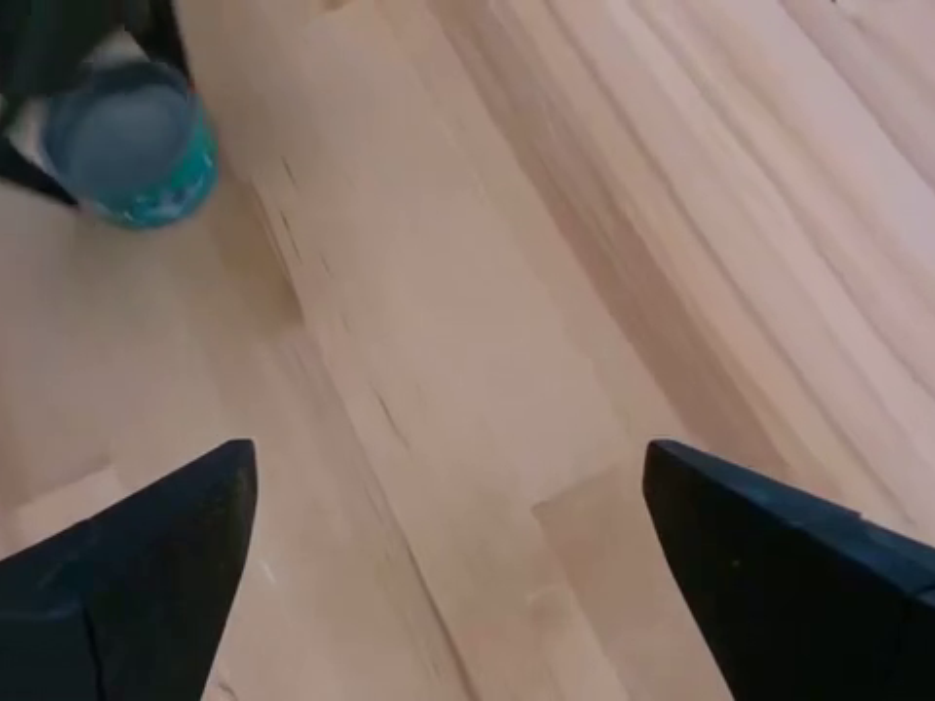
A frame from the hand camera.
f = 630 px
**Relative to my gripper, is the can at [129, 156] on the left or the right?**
left

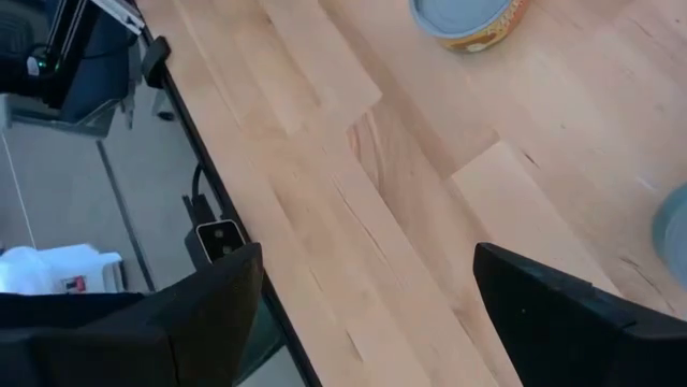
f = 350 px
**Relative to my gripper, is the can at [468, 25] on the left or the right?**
right

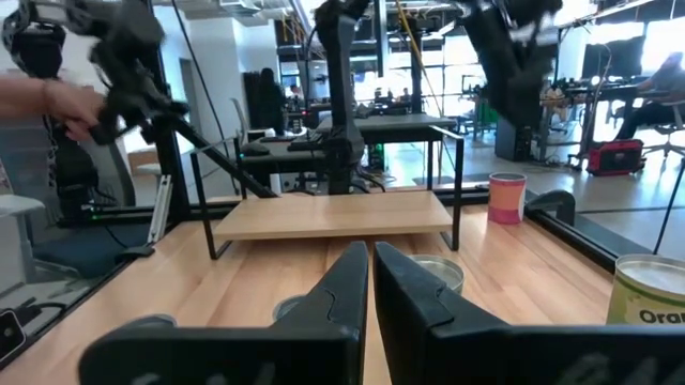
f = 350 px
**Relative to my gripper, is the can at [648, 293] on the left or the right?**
right

